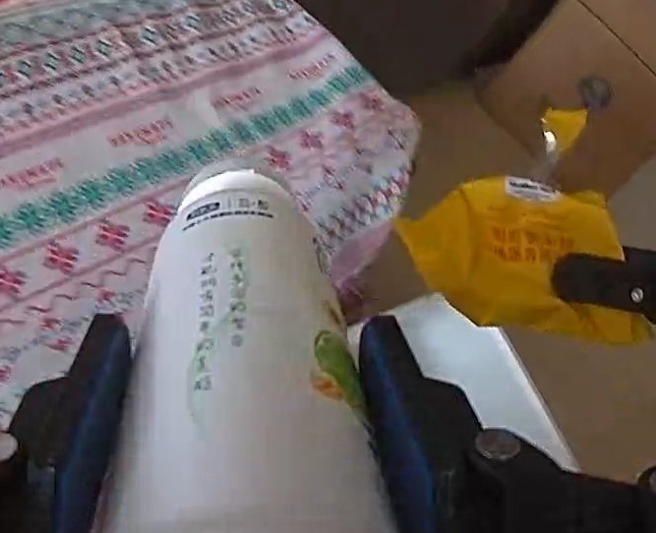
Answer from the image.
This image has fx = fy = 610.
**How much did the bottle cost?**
Can't tell from the photo.

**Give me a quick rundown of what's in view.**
A gripper with dark jaws is around a white bottle that has green print on it. To the right, another black gripper-like part holds a crinkled yellow packet. Behind them are a patterned cloth with pink and green bands and what looks like a cardboard box.

**the depth at the white drink bottle @ <260, 397>?**
Approximately 0.09 m

**Depth to the surface at <634, 258>, please.**
Approximately 0.23 m

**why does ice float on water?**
Ice is less dense than liquid water because its molecules spread out into an open crystal structure when it freezes.

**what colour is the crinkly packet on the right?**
Yellow

